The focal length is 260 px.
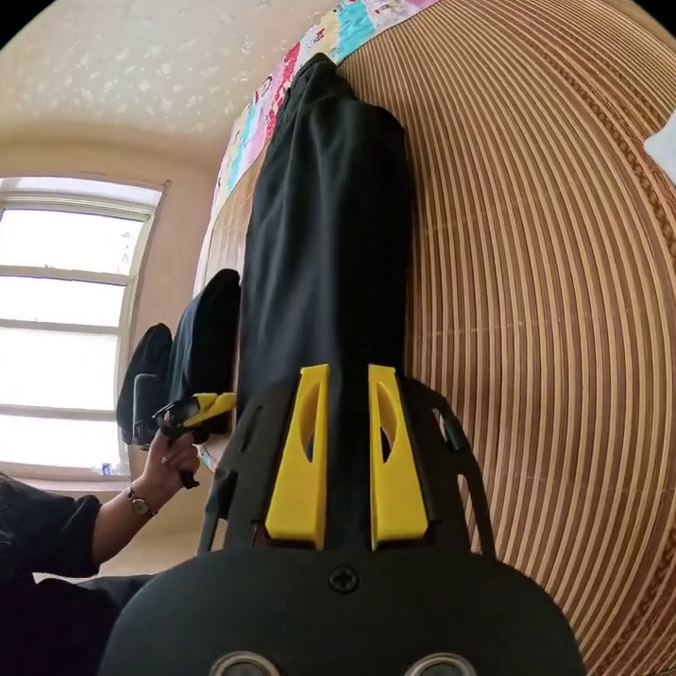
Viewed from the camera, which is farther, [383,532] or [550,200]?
[550,200]

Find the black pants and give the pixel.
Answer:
(329, 235)

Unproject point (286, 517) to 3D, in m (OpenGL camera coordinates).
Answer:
(-0.014, -0.045, -0.057)

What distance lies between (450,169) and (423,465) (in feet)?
0.675

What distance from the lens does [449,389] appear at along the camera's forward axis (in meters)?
0.153

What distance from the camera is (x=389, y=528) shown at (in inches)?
2.11

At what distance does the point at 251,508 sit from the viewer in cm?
5.8

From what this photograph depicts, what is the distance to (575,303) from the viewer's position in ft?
0.340

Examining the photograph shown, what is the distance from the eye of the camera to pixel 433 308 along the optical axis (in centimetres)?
17.0

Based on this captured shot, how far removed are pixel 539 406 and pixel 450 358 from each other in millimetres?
61

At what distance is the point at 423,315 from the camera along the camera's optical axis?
0.176m

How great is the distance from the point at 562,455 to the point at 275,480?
0.135 metres

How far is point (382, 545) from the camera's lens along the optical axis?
0.052 meters

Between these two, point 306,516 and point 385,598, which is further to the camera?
point 306,516

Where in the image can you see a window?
[41,328]

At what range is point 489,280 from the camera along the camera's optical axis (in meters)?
0.143

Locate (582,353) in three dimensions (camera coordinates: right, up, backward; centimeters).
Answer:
(12.1, -0.3, -9.7)

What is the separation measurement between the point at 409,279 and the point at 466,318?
5.5 cm

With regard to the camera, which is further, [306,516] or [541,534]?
[541,534]
